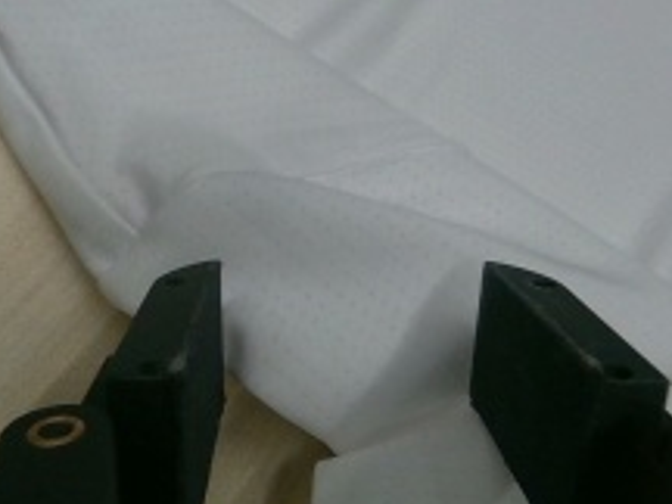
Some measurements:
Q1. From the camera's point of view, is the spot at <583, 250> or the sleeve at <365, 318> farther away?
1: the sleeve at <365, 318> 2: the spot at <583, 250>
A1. 2

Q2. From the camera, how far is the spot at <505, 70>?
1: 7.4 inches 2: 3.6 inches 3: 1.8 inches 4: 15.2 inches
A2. 1

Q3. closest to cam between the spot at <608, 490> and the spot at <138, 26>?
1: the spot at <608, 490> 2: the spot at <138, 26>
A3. 1

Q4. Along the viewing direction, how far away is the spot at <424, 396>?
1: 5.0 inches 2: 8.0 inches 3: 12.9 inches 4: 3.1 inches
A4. 1

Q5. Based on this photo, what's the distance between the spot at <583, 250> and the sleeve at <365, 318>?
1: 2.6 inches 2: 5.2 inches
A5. 1

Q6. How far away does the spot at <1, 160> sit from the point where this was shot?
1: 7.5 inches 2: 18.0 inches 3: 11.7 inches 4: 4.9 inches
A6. 4

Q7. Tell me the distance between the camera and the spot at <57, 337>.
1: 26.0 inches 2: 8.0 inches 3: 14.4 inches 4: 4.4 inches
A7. 4

